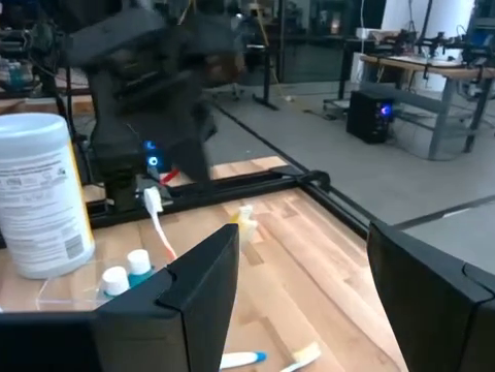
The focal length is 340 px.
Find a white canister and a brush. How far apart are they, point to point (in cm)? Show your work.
White canister: at (19, 143), depth: about 39.4 cm
Brush: at (307, 354), depth: about 38.4 cm
Difference across the image: about 42.0 cm
Depth difference = 39.4 - 38.4 = 1.0 cm
Straight-line distance = sqrt(difference across the image^2 + depth difference^2) = sqrt(42.0^2 + 1.0^2) = 42.0 cm
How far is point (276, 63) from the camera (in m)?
5.40
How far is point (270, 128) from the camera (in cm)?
403.1
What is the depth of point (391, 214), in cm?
233.3
